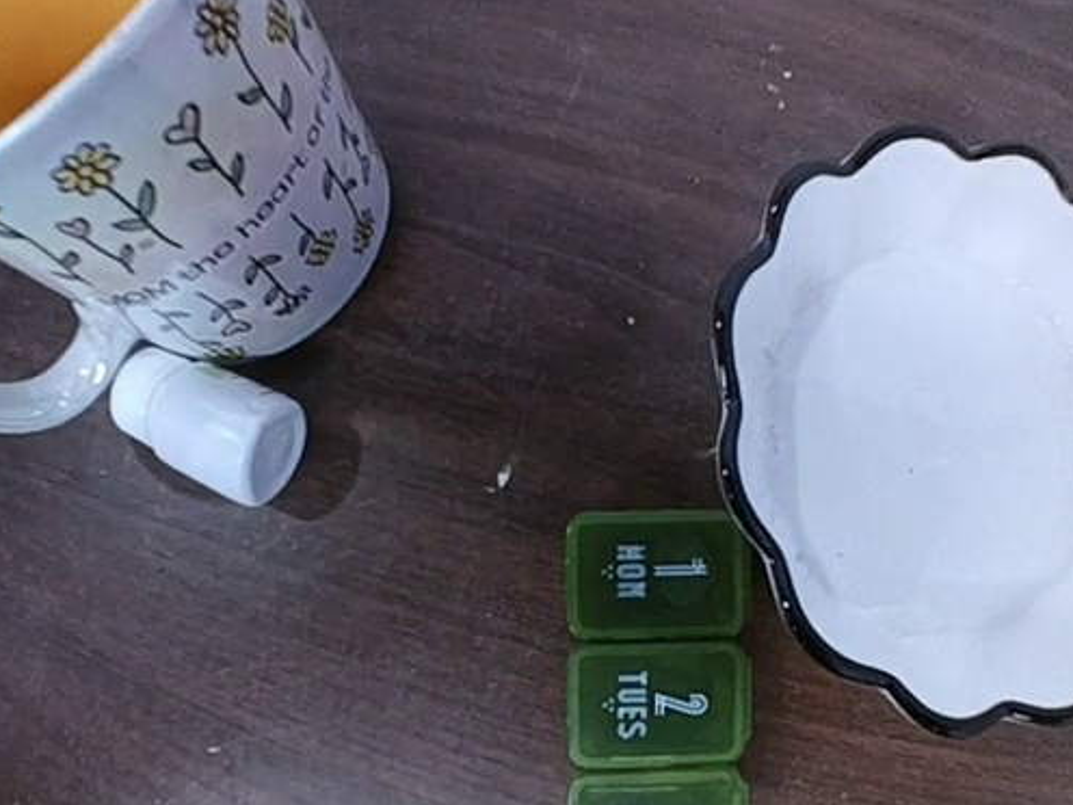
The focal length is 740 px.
In image coordinates, is the cream mug located right or left of the white scalloped bowl at column 968, row 464?
=> Left
Would a robot that picked up the white scalloped bowl at column 968, row 464 and carried it to the cream mug need to move it farther from the camera or closer to the camera?
=> Closer
For reaching the white scalloped bowl at column 968, row 464, does the green pill box at column 658, row 704 go up or down in the picture?
=> Up
To bring the green pill box at column 658, row 704 to the cream mug, should the robot move it toward the left or the right side of the image?
=> Left
Against the green pill box at column 658, row 704 as a reference, what is the depth of the cream mug relative to the camera? Answer farther or closer.
=> Closer
quick one: in the image, would the cream mug go down or up to get to the green pill box at column 658, row 704?
=> Down
